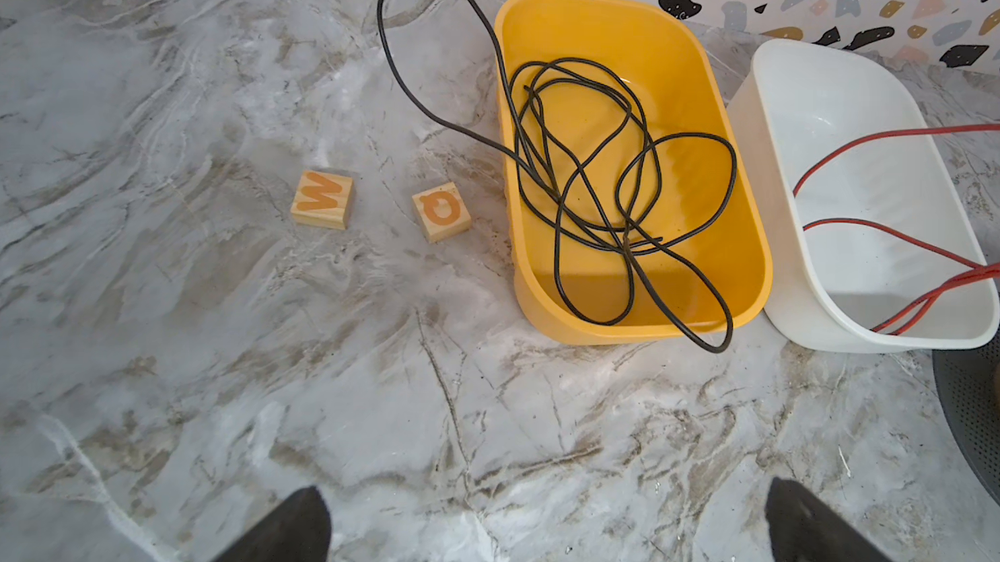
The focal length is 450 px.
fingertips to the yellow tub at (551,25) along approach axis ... 32.7 cm
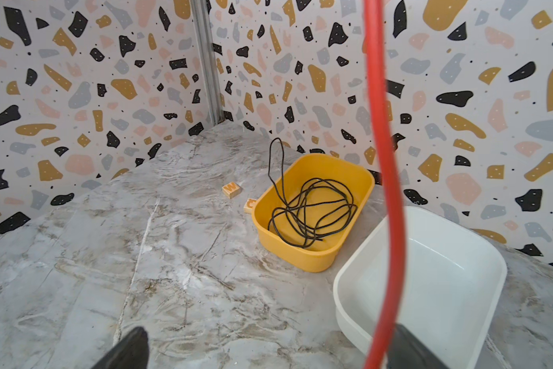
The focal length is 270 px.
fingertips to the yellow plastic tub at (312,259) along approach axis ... 25.1 cm
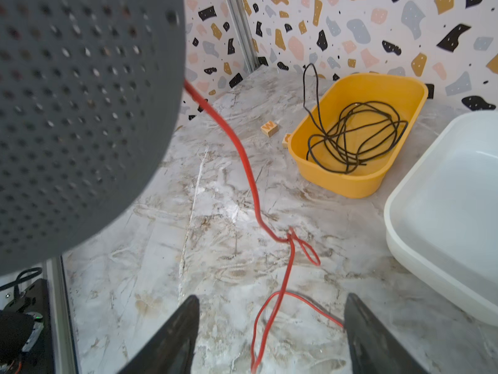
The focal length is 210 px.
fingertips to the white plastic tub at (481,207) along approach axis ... 17.2 cm
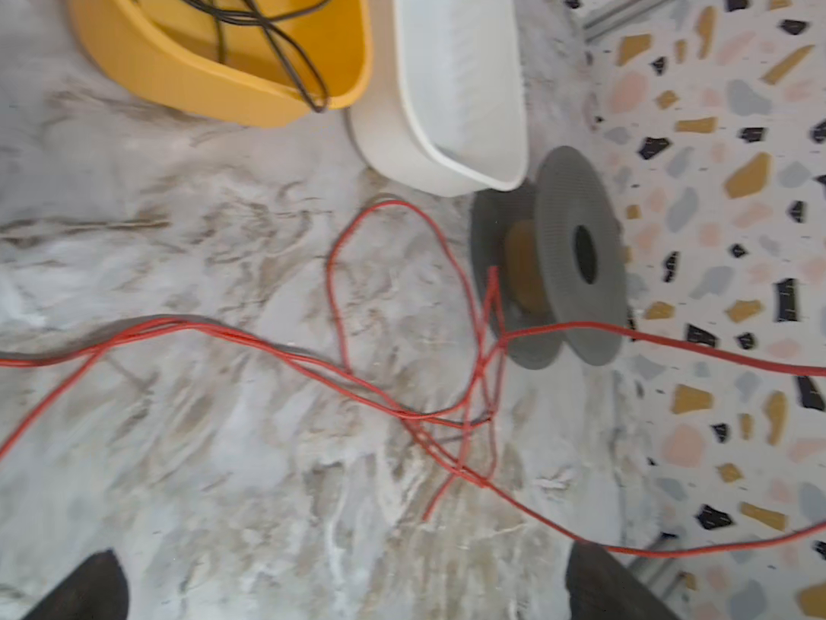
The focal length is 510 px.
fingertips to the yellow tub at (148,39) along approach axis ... 17.7 cm
